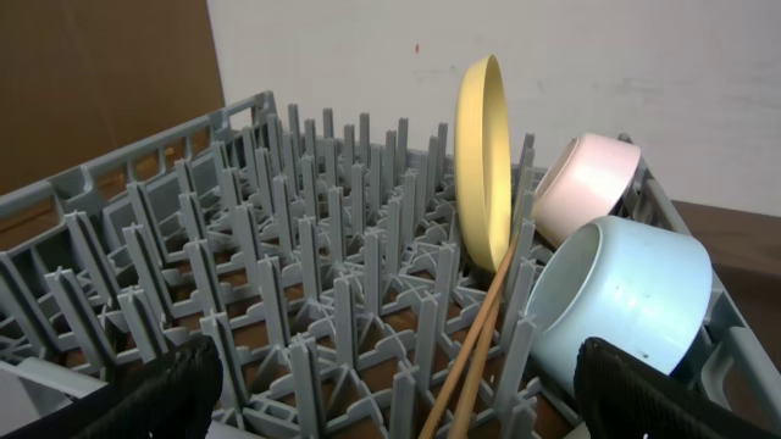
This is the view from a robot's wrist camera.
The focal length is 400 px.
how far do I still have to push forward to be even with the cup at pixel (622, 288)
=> 89 millimetres from the fingertips.
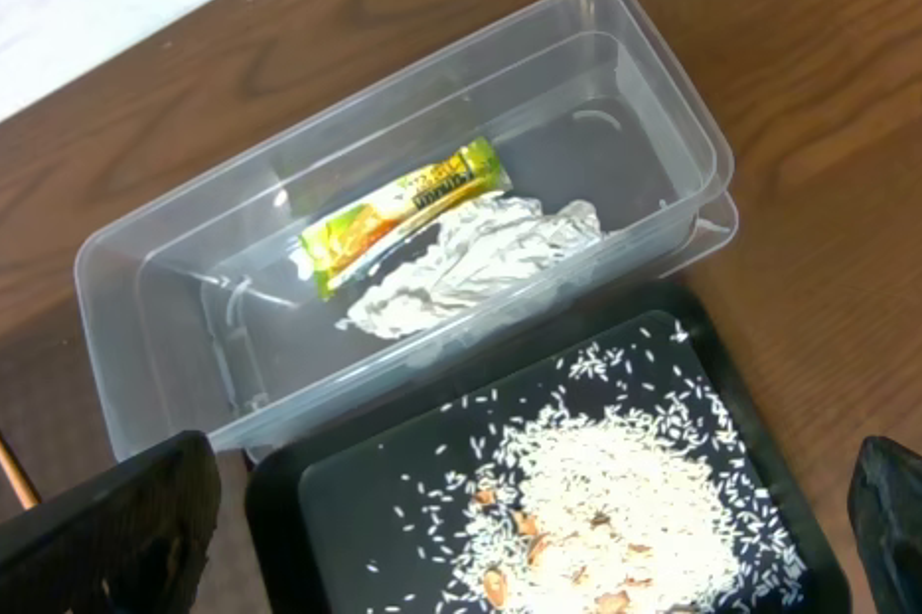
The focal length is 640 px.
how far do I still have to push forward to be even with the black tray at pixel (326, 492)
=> 211 millimetres from the fingertips.
